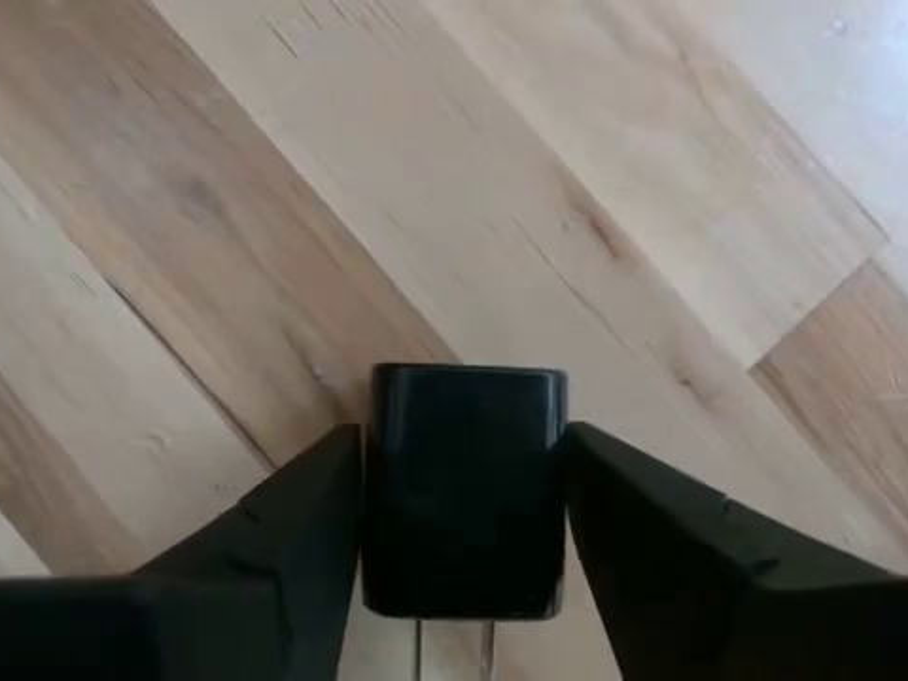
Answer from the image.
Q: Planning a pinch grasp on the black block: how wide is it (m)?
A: 0.032
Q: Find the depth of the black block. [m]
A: 0.097
